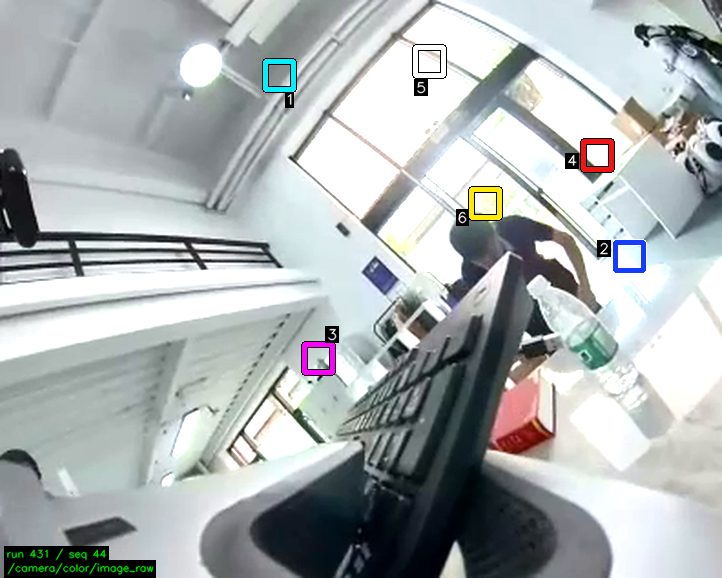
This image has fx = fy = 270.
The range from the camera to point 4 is 249 cm.
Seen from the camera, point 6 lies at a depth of 326 cm.
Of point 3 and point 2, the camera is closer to point 2.
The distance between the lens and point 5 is 336 cm.
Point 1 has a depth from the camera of 303 cm.
